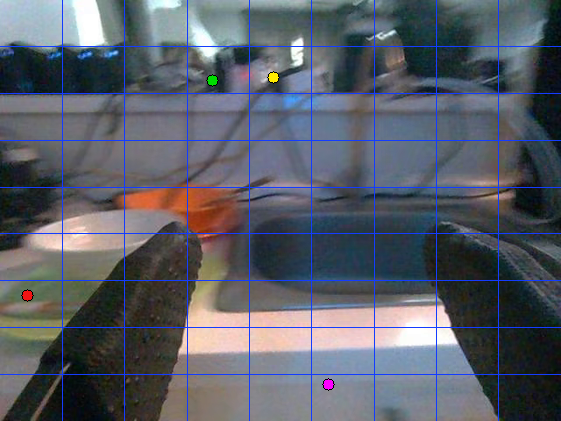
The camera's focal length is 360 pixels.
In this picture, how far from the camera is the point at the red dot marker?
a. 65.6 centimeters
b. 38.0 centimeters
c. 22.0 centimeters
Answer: b
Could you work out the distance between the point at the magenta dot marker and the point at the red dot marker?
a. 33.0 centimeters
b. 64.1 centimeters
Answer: a
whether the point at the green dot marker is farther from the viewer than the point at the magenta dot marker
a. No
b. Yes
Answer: b
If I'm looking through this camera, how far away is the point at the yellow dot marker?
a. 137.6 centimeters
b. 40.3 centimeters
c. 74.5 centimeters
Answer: c
